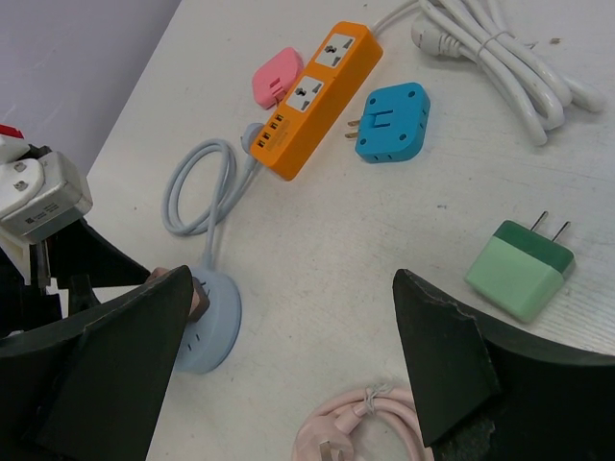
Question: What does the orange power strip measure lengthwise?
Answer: 15.7 cm

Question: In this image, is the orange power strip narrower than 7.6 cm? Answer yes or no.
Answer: yes

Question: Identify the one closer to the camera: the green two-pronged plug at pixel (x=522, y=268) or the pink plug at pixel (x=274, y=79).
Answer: the green two-pronged plug

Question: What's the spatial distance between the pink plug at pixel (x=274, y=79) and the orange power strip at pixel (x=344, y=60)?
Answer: 11.1 cm

